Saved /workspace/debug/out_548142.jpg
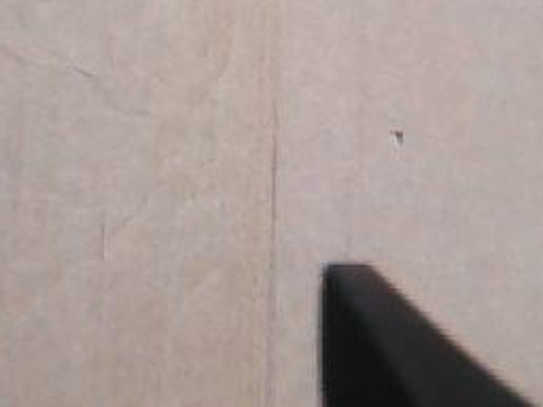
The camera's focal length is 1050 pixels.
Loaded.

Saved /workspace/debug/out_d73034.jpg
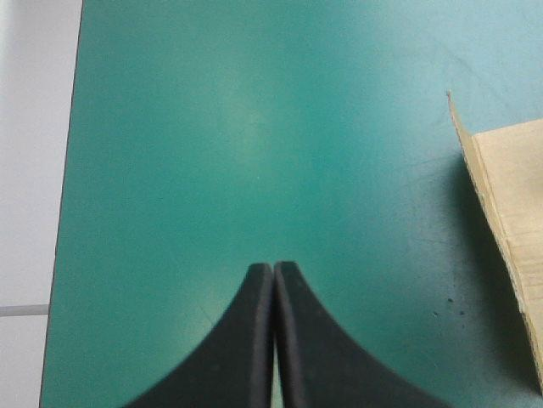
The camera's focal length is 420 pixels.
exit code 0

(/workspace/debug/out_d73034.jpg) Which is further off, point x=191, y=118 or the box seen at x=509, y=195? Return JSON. {"estimate": "point x=191, y=118"}
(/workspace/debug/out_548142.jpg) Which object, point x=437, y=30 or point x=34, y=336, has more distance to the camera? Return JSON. {"estimate": "point x=437, y=30"}
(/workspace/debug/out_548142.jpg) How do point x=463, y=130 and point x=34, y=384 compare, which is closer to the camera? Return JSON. {"estimate": "point x=34, y=384"}
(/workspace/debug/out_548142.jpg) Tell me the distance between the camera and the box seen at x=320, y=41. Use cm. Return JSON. {"estimate_cm": 26.9}
